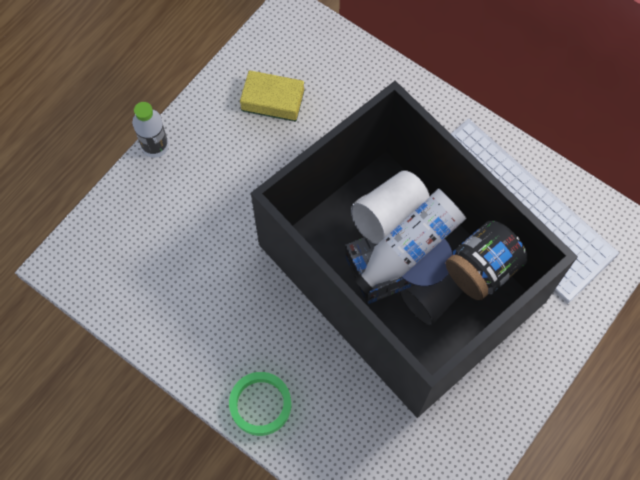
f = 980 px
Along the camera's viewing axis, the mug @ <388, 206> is 1.51 m out.
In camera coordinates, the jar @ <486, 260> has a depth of 1.48 m.
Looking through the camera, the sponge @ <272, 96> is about 1.76 m away.
